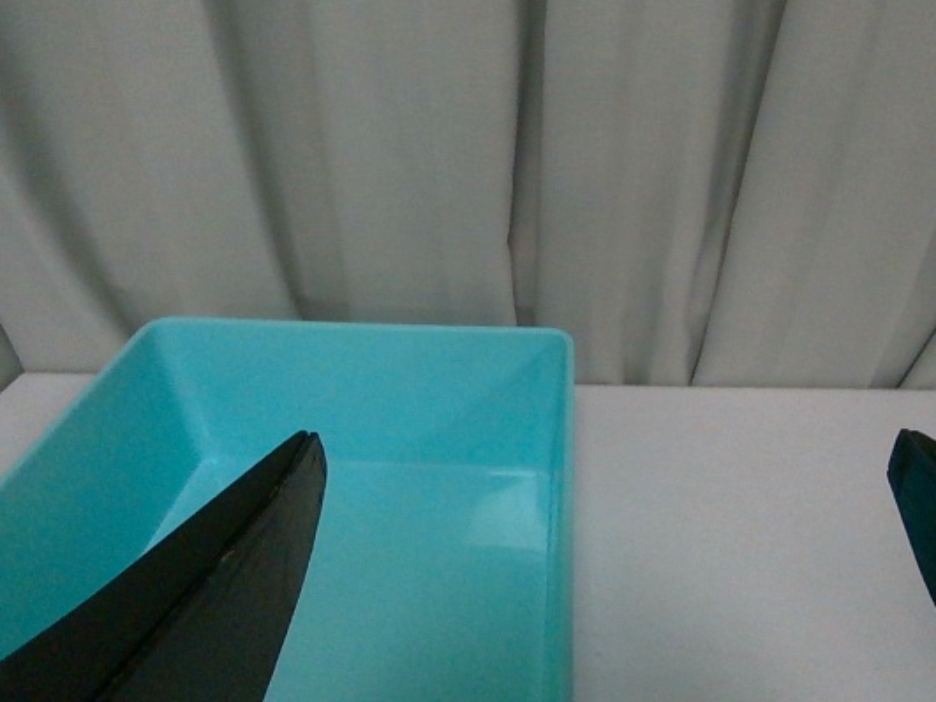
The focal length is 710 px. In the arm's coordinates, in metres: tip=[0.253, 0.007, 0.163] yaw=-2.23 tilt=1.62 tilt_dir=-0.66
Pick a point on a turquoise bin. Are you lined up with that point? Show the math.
Turquoise bin: pixel (434, 597)
Going straight down, the gripper lands: below the picture
Error right in the picture ≈ -0.055 m
Error up in the picture ≈ 0.167 m
Picture right, in the arm's axes = (cos(yaw), sin(yaw)) = (cos(-2.23), sin(-2.23)) = (-0.612, -0.790)
Picture up, in the arm's axes = (-sin(yaw), cos(yaw)) = (0.790, -0.612)
Move = error right * picture right + error up * picture up = -0.055 * (-0.612, -0.790) + 0.167 * (0.790, -0.612) = (0.166, -0.059) m
Goal = tip + move = (0.253, 0.007) + (0.166, -0.059) = (0.419, -0.052) m
Length of the move = sqrt(0.166^2 + (-0.059)^2) = 0.176 m
Lined up (within 0.02 m)? 0.176 >= 0.02, so no
